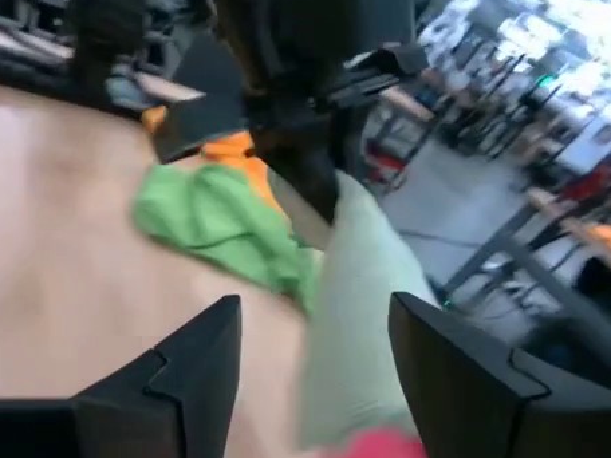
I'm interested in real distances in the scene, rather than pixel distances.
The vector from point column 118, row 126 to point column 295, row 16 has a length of 0.431 m.
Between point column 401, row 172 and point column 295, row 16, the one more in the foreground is point column 295, row 16.
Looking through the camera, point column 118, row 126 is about 0.575 m away.
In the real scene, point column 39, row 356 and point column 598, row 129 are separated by 5.027 m, point to point.
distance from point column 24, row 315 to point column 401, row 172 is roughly 3.813 m
